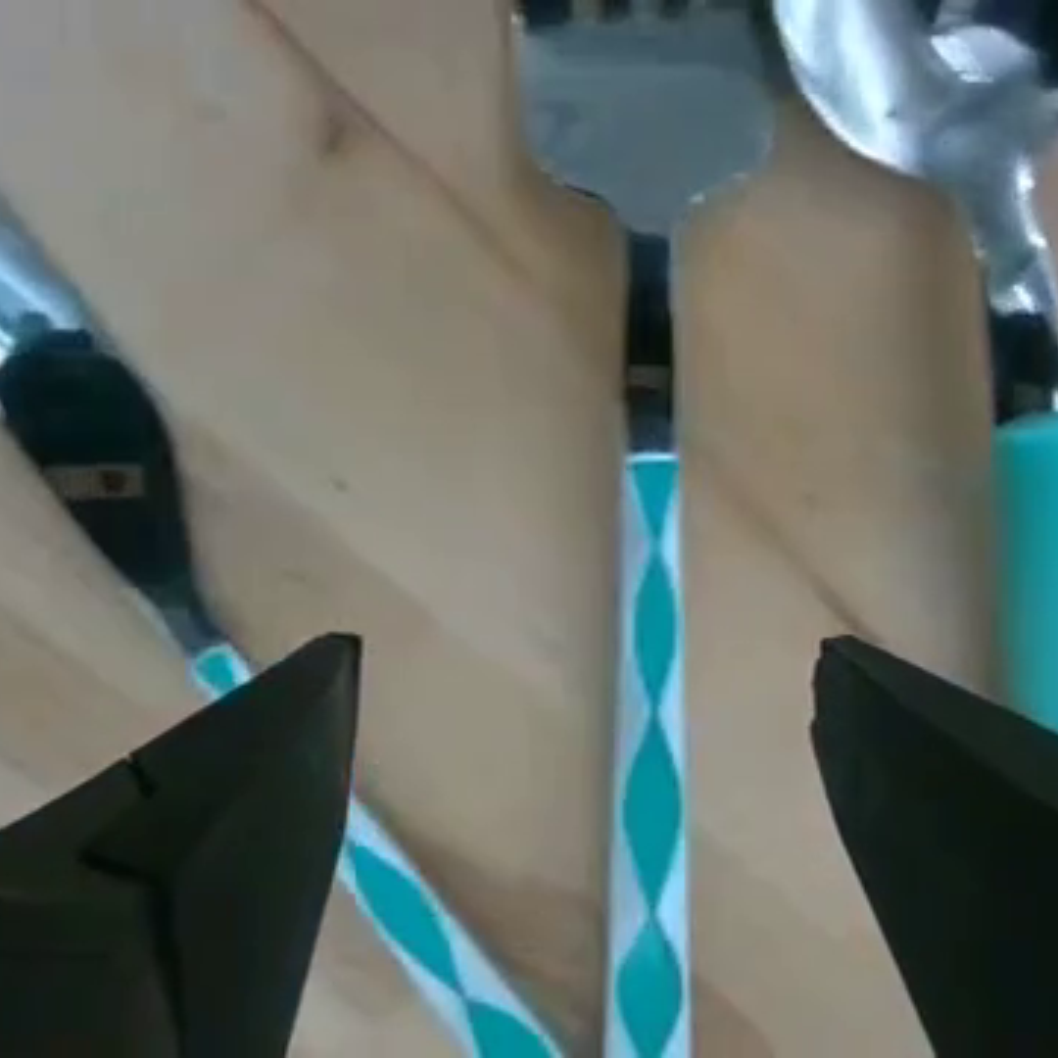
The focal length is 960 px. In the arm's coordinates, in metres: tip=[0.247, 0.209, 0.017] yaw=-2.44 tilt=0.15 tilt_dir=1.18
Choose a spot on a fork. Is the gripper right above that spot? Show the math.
Fork: at (645, 589)
Going straight down, the gripper lands at: (618, 587)
Offset right in the image: about 0.004 m
Offset up in the image: about 0.000 m
Image right, in the arm's axes = (cos(yaw), sin(yaw)) = (cos(-2.44), sin(-2.44)) = (-0.764, -0.645)
Image up, in the arm's axes = (-sin(yaw), cos(yaw)) = (0.645, -0.764)
Move = offset right * image right + offset up * image up = 0.004 * (-0.764, -0.645) + 0.000 * (0.645, -0.764) = (-0.003, -0.003) m
New position = tip + move = (0.247, 0.209) + (-0.003, -0.003) = (0.244, 0.206) m
Length of the move = sqrt((-0.003)^2 + (-0.003)^2) = 0.004 m
Lined up (within 0.02 m)? 0.004 < 0.02, so yes
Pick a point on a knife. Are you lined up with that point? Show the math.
Knife: at (22, 324)
Going straight down, the gripper lands at: (618, 587)
Offset right in the image: about -0.081 m
Offset up in the image: about 0.034 m
Image right, in the arm's axes = (cos(yaw), sin(yaw)) = (cos(-2.44), sin(-2.44)) = (-0.764, -0.645)
Image up, in the arm's axes = (-sin(yaw), cos(yaw)) = (0.645, -0.764)
Move = offset right * image right + offset up * image up = -0.081 * (-0.764, -0.645) + 0.034 * (0.645, -0.764) = (0.084, 0.026) m
New position = tip + move = (0.247, 0.209) + (0.084, 0.026) = (0.331, 0.235) m
Length of the move = sqrt(0.084^2 + 0.026^2) = 0.088 m
Lined up (within 0.02 m)? 0.088 >= 0.02, so no
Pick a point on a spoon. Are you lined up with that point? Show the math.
Spoon: at (1021, 324)
Going straight down, the gripper lands at: (618, 587)
Offset right in the image: about 0.047 m
Offset up in the image: about 0.037 m
Image right, in the arm's axes = (cos(yaw), sin(yaw)) = (cos(-2.44), sin(-2.44)) = (-0.764, -0.645)
Image up, in the arm's axes = (-sin(yaw), cos(yaw)) = (0.645, -0.764)
Move = offset right * image right + offset up * image up = 0.047 * (-0.764, -0.645) + 0.037 * (0.645, -0.764) = (-0.012, -0.059) m
New position = tip + move = (0.247, 0.209) + (-0.012, -0.059) = (0.235, 0.150) m
Length of the move = sqrt((-0.012)^2 + (-0.059)^2) = 0.060 m
Lined up (within 0.02 m)? 0.060 >= 0.02, so no
